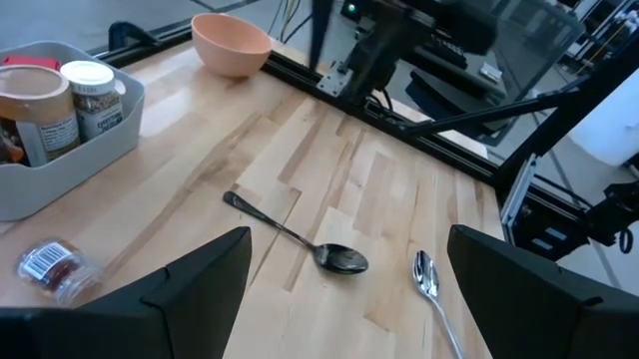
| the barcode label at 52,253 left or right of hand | left |
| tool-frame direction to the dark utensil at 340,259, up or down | down |
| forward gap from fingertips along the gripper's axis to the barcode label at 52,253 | 13.1 cm |
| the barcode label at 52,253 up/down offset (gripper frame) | down: 9.1 cm |
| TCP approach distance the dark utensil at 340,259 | 24.0 cm |
